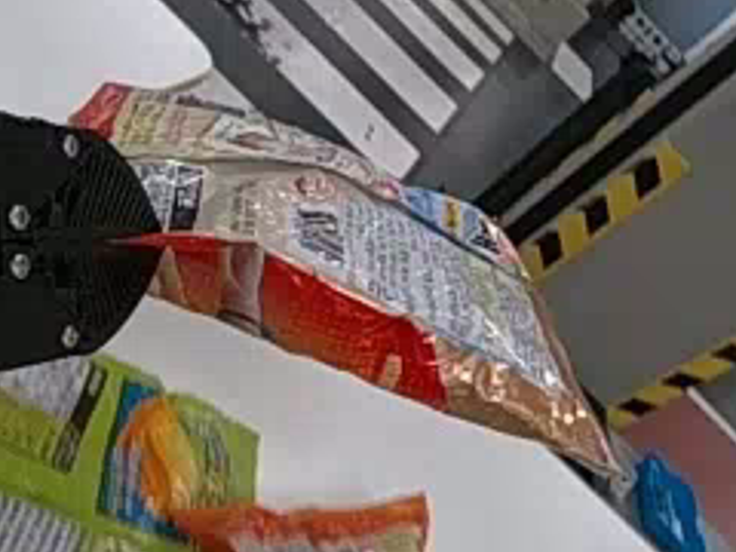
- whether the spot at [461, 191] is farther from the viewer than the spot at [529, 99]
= no
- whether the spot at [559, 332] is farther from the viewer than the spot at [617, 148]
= yes
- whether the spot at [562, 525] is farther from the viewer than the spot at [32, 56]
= yes
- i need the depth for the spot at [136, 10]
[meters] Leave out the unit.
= 0.54
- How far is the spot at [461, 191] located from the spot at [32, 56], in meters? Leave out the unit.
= 2.50
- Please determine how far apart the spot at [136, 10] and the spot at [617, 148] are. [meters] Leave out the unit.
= 0.99
